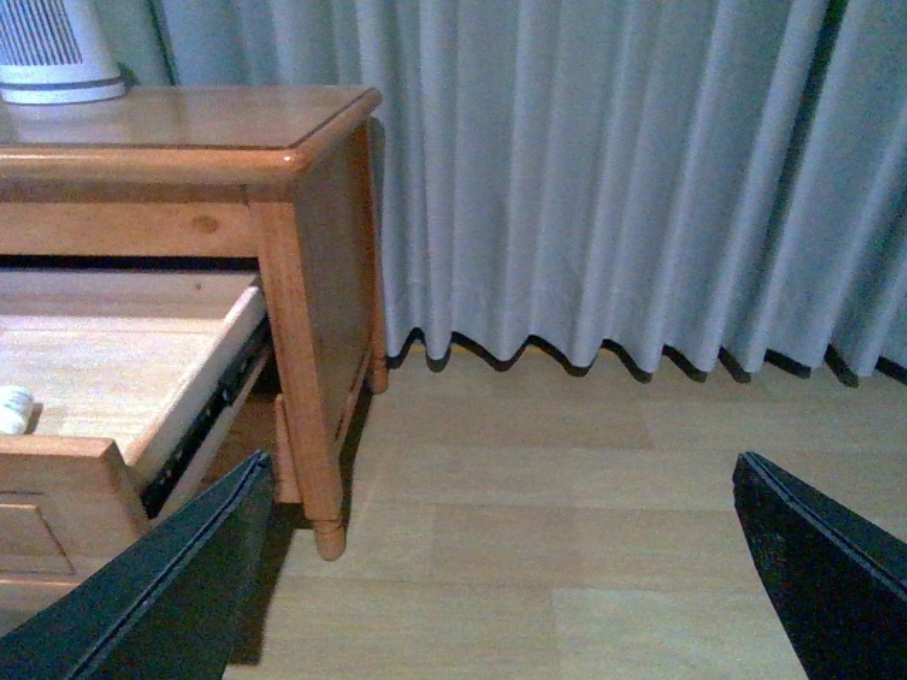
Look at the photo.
Question: How much approach distance remains between the fingertips and the white bottle at (x=17, y=400)? Reply in plain English.
Answer: Approximately 224 millimetres.

Question: Which way should I jog the tool to line it up with the white bottle at (x=17, y=400), left or right? Reply in plain English.
Answer: That's left.

